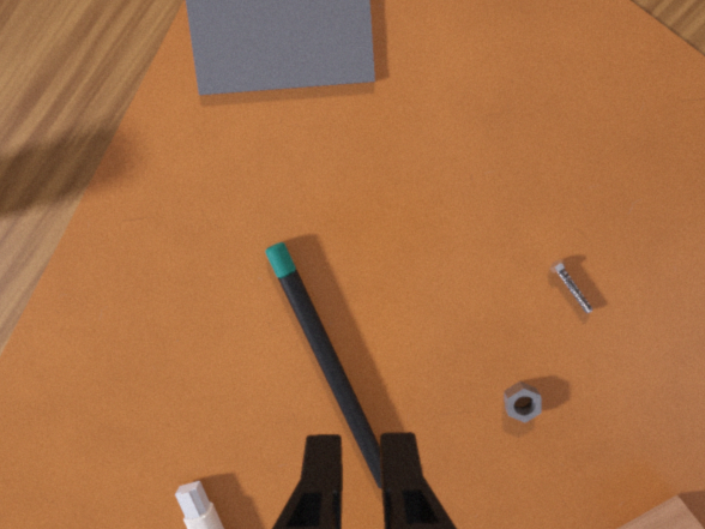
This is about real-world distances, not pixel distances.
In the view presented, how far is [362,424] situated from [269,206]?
115mm

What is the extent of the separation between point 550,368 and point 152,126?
0.720ft

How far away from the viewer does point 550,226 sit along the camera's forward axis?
26.2 cm

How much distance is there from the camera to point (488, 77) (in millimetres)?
247

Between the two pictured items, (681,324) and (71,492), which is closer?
(681,324)

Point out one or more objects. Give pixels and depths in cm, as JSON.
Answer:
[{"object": "tile", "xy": [279, 35], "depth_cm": 24.4}, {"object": "bolt", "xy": [571, 284], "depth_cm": 26.4}, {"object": "plug", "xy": [203, 522], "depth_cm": 29.5}, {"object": "nut", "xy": [526, 409], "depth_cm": 28.1}, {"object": "pen", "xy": [325, 355], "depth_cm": 27.2}]

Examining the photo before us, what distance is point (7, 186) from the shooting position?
0.269m

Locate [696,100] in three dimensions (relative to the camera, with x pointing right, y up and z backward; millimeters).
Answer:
(149, 71, -246)

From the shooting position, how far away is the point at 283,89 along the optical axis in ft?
0.828

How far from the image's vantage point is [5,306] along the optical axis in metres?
0.284

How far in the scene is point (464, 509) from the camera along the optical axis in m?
0.302

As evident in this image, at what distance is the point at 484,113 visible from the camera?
0.251 meters

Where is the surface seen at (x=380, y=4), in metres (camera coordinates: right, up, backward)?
(0.012, 0.109, -0.242)

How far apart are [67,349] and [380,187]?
0.175 metres

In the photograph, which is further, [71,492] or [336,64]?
[71,492]

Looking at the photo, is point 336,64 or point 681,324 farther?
point 681,324

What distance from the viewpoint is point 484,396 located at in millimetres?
285

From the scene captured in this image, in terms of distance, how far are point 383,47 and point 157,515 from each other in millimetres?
265
